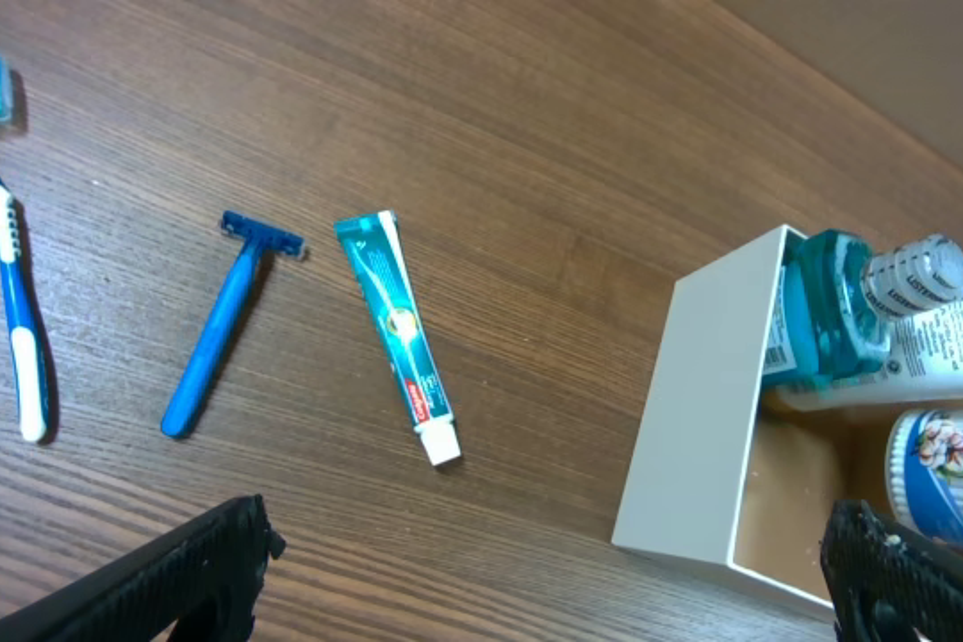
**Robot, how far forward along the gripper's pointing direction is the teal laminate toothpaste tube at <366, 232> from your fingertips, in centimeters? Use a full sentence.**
The axial distance from the jaws to the teal laminate toothpaste tube at <366, 232> is 23.7 centimeters.

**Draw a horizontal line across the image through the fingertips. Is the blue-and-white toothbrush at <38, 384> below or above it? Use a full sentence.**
The blue-and-white toothbrush at <38, 384> appears above the fingertips in the image.

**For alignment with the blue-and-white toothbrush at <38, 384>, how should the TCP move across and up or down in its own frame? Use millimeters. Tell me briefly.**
You'd move 218 millimeters to the left and 60 millimeters down.

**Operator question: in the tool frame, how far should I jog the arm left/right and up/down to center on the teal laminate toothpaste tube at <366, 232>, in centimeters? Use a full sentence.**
Move the gripper 10.0 centimeters to the left and 2.4 centimeters down.

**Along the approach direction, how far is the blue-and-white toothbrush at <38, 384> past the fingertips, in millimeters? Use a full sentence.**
In the pointing direction, the distance still to close between the jaws and the blue-and-white toothbrush at <38, 384> is 137 millimeters.

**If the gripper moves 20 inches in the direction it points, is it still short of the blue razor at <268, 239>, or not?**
no

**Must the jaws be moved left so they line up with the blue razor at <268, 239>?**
yes

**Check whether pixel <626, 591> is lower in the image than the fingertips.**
Yes.

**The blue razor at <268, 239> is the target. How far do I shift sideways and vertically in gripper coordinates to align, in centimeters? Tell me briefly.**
You'd move 14.4 centimeters to the left and 2.0 centimeters down.

